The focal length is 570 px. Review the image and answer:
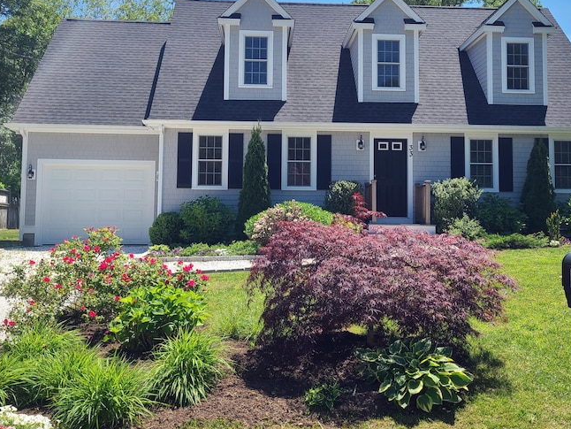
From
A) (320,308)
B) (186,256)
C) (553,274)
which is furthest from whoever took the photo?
(186,256)

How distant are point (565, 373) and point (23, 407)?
4.65 m

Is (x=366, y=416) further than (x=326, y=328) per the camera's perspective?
No

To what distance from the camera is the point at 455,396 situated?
4550 millimetres

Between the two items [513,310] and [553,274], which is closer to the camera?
[513,310]

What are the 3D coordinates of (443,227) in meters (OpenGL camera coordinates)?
(4.23, -0.35, -15.08)

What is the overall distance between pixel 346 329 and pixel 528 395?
186cm

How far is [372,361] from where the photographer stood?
501 cm

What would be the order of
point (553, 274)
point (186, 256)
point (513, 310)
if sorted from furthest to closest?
point (186, 256), point (553, 274), point (513, 310)

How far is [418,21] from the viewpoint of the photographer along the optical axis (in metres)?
16.4

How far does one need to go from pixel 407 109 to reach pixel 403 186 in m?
2.29

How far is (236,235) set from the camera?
50.9 feet

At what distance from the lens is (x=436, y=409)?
14.9 ft

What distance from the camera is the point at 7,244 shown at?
56.3 ft

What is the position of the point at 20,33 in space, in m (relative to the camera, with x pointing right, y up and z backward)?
(-13.97, 9.63, -30.55)

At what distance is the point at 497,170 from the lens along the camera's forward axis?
53.6ft

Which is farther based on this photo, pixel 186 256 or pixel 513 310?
pixel 186 256

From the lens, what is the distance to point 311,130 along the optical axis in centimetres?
1620

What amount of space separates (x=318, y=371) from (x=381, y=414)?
857 millimetres

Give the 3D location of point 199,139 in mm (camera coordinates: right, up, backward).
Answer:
(-2426, 2149, -16278)

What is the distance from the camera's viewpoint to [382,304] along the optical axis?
16.3ft

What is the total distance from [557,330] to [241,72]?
41.0 ft

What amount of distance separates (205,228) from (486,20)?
10491 millimetres
